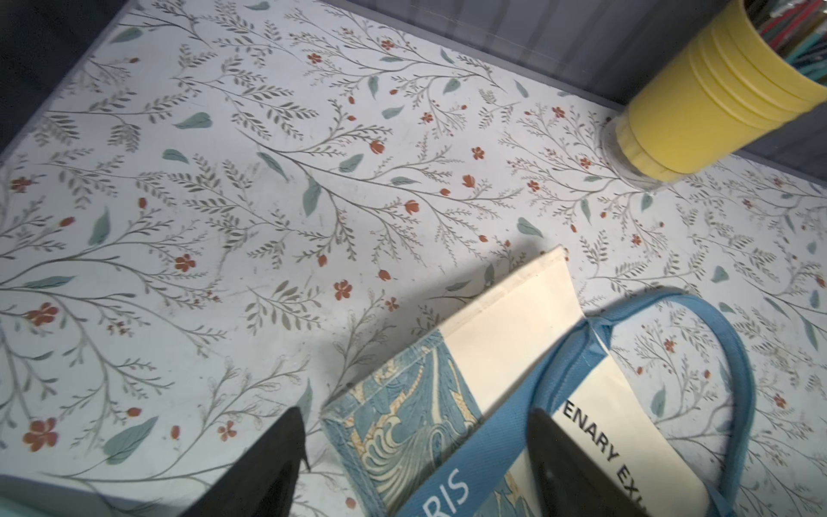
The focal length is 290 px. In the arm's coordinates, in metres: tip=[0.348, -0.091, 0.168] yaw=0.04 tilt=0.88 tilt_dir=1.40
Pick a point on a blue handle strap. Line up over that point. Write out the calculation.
Blue handle strap: pixel (488, 448)
Going straight down, the gripper lands at: (375, 401)
Gap right in the picture ≈ 0.086 m
Gap up in the picture ≈ -0.031 m
Picture right, in the arm's axes = (cos(yaw), sin(yaw)) = (cos(0.04), sin(0.04)) = (0.999, 0.040)
Picture up, in the arm's axes = (-sin(yaw), cos(yaw)) = (-0.040, 0.999)
Move = gap right × picture right + gap up × picture up = 0.086 × (0.999, 0.040) + (-0.031) × (-0.040, 0.999) = (0.087, -0.028) m
Target = tip + move = (0.348, -0.091) + (0.087, -0.028) = (0.435, -0.119) m
Length of the move = √(0.087² + (-0.028)²) = 0.091 m
Lined up before moving (within 0.02 m)? 0.091 ≥ 0.02, so no
